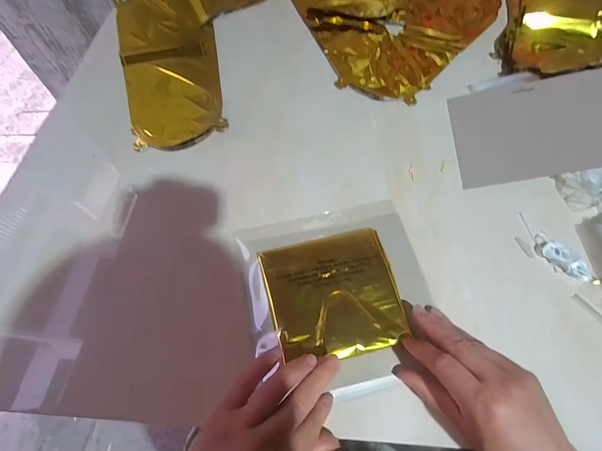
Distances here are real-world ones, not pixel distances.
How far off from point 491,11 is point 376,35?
246 millimetres

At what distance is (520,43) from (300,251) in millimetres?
536

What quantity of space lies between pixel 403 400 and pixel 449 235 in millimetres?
193

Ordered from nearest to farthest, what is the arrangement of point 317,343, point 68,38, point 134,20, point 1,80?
point 317,343 → point 134,20 → point 68,38 → point 1,80

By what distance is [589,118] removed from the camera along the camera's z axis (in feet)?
1.315

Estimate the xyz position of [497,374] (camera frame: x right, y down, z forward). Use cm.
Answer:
(15.2, 11.5, 23.6)

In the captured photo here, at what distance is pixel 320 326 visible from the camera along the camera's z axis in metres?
0.299

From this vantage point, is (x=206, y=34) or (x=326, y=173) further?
(x=206, y=34)

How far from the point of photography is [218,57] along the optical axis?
476 millimetres

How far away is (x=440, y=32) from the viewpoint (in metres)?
0.529

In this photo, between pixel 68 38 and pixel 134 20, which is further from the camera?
pixel 68 38

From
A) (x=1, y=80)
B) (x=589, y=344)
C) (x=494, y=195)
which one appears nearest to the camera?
(x=589, y=344)

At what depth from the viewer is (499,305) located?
1.111 ft

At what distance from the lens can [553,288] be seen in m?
0.345

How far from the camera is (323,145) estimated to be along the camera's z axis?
42.4 cm

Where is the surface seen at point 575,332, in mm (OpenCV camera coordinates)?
(294, 115, 327)

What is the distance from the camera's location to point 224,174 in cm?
38.3

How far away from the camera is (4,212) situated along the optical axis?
34.3cm

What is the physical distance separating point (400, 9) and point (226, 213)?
50.7 cm

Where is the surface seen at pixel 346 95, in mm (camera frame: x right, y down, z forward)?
(68, -195, 459)

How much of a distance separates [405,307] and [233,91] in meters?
0.375

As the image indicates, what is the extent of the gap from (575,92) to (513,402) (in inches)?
16.56

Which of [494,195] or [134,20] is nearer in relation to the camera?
[494,195]
